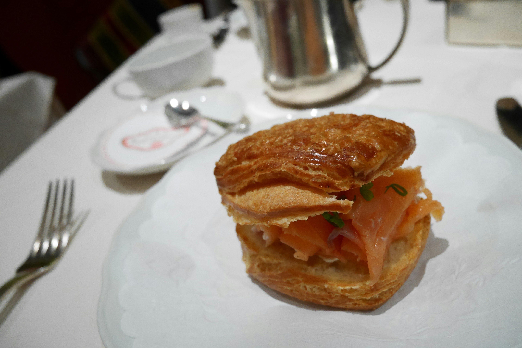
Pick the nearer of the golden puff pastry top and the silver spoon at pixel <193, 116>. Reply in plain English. From the camera's viewpoint, the closer of the golden puff pastry top and the silver spoon at pixel <193, 116> is the golden puff pastry top.
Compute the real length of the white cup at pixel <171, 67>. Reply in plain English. The span of the white cup at pixel <171, 67> along its longest direction is 10.2 centimeters.
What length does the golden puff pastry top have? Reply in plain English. Taking its longest dimension, the golden puff pastry top measures about 9.3 centimeters.
